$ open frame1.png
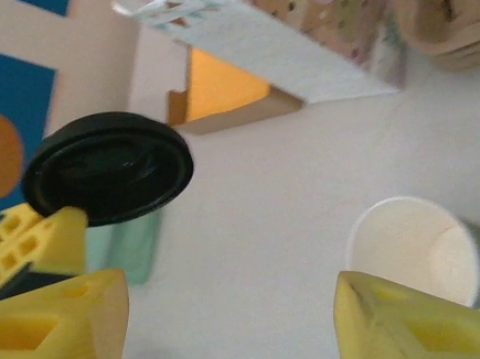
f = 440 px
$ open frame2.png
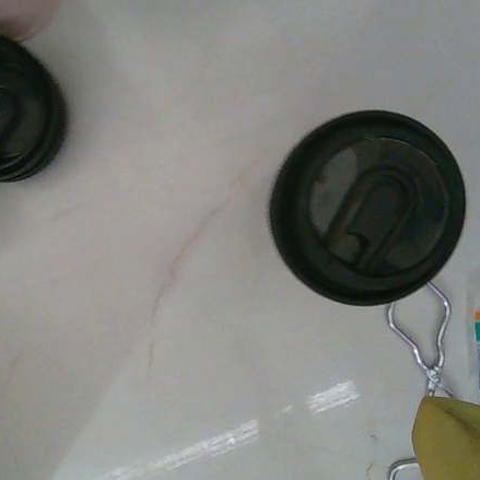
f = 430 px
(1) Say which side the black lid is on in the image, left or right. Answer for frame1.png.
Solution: left
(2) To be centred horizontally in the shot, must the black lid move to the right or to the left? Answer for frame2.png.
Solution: left
